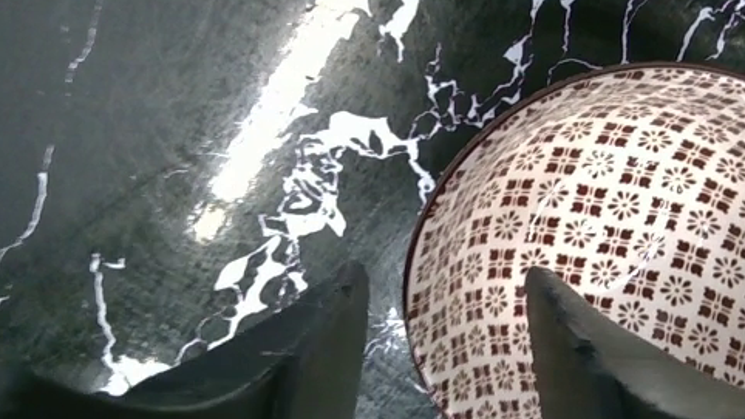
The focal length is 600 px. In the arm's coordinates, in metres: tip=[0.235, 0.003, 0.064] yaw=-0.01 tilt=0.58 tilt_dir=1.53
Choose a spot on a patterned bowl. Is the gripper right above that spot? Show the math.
Patterned bowl: at (679, 192)
Where the gripper would land: (448, 265)
Offset right in the picture: about 0.070 m
Offset up in the picture: about 0.013 m
Picture right, in the arm's axes = (cos(yaw), sin(yaw)) = (cos(-0.01), sin(-0.01)) = (1.000, -0.010)
Picture up, in the arm's axes = (-sin(yaw), cos(yaw)) = (0.010, 1.000)
Move = offset right * picture right + offset up * picture up = 0.070 * (1.000, -0.010) + 0.013 * (0.010, 1.000) = (0.070, 0.012) m
Goal = tip + move = (0.235, 0.003) + (0.070, 0.012) = (0.305, 0.015) m
Length of the move = sqrt(0.070^2 + 0.012^2) = 0.071 m
Lined up (within 0.02 m)? 0.071 >= 0.02, so no
